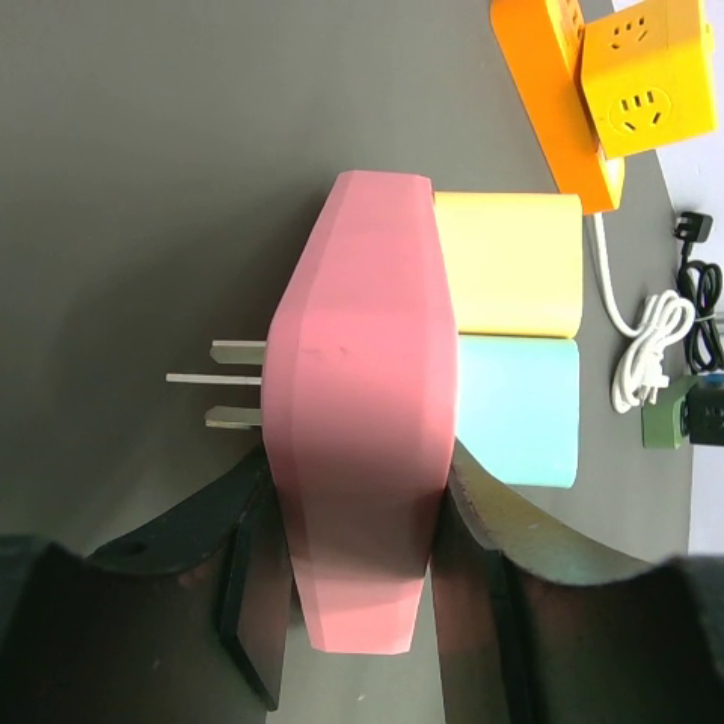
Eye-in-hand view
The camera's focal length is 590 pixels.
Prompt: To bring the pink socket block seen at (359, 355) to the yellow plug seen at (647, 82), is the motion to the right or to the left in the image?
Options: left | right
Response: right

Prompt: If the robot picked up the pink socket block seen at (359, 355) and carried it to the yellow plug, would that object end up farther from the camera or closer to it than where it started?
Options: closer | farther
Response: farther

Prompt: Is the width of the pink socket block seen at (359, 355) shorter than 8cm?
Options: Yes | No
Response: Yes

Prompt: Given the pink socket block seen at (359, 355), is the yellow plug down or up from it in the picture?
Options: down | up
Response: up

